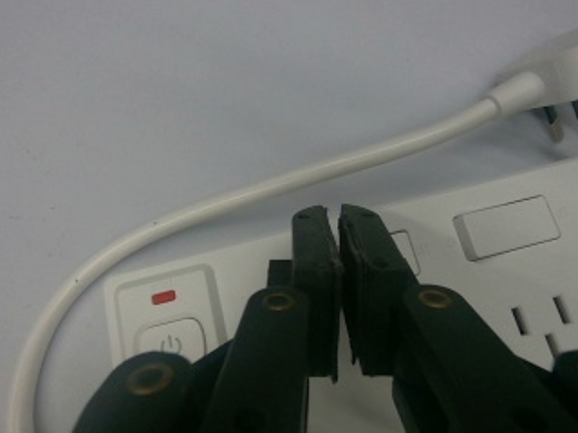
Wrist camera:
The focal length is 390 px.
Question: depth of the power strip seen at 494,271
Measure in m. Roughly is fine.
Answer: 0.11

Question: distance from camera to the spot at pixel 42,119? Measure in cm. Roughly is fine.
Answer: 16

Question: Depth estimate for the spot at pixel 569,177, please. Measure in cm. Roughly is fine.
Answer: 12

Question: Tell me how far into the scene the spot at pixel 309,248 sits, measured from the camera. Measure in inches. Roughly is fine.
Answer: 3

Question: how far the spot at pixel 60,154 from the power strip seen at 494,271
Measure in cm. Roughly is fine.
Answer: 16

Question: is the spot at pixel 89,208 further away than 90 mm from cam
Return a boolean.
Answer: true

